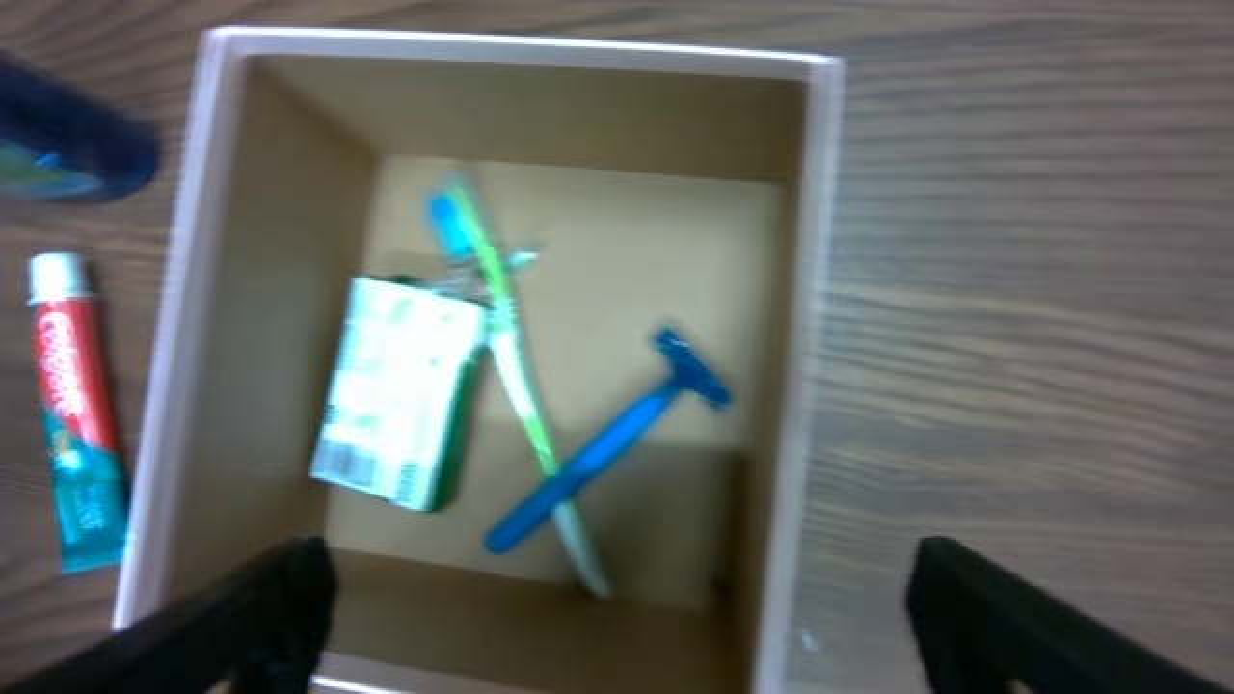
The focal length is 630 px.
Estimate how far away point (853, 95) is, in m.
0.270
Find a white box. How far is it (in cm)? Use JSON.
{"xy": [648, 151], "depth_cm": 25.1}
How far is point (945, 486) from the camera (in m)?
0.253
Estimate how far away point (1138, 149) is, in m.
0.254
